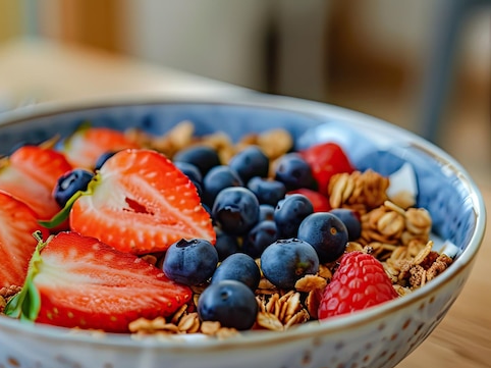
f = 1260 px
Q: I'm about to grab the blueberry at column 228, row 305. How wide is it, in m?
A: Best guess: 0.015 m.
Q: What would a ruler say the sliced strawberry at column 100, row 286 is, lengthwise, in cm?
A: About 4.0 cm, I think.
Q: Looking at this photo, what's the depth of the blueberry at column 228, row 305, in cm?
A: Around 31.5 cm.
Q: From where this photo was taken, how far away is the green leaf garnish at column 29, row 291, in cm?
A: Roughly 32.0 cm.
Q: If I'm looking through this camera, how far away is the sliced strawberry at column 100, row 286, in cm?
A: About 32.7 cm from the camera.
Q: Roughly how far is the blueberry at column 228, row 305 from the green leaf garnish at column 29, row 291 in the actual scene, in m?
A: My estimate is 0.051 m.
